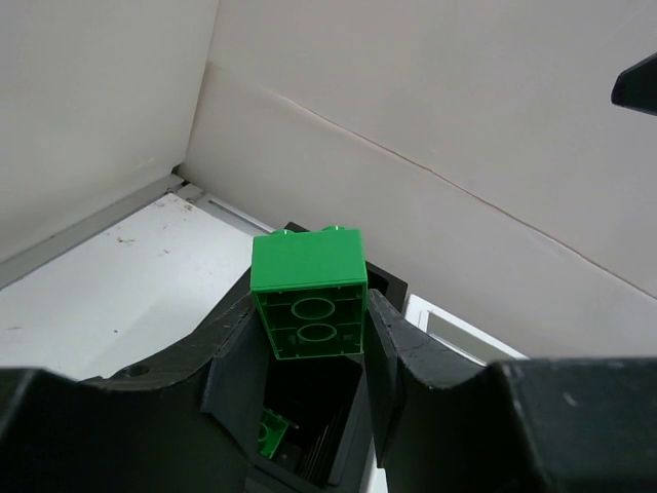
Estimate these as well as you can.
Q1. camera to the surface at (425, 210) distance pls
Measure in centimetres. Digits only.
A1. 51.6

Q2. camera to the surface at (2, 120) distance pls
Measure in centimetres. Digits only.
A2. 29.6

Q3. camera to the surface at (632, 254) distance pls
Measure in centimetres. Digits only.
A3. 47.2

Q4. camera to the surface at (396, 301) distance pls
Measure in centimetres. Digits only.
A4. 29.7

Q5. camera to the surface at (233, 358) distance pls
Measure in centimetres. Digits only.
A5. 8.9

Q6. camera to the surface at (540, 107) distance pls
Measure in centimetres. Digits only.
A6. 42.8

